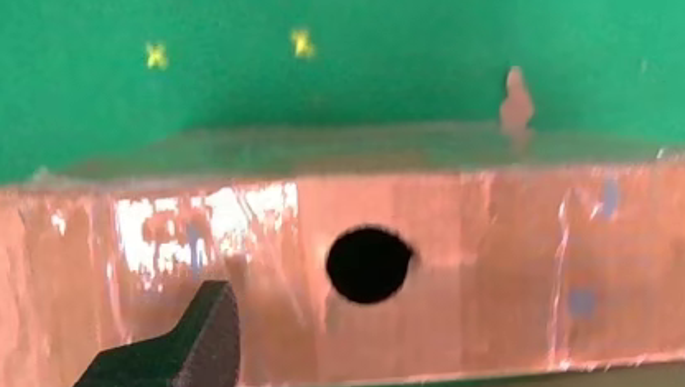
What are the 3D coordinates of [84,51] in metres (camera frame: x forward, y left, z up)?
(0.400, 0.133, 0.073)

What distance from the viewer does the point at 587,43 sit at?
1.260 feet

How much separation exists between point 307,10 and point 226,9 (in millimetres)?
42

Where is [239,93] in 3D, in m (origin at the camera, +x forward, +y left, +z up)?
(0.399, 0.054, 0.053)

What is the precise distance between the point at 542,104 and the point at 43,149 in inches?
10.68

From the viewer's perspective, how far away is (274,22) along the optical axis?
0.39 metres

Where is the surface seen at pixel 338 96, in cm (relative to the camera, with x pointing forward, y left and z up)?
(39.6, 0.1, 5.2)

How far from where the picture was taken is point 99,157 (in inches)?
16.00

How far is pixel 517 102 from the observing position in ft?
1.28

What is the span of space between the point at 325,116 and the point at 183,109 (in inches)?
2.98

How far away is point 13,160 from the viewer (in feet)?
1.35

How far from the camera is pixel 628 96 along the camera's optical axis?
1.268ft

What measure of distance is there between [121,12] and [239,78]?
6.8 centimetres

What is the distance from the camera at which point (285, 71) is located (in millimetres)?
396

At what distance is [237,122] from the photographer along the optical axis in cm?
40.1

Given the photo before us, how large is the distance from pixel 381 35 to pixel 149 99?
12.8cm

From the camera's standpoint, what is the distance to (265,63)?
39.5 cm
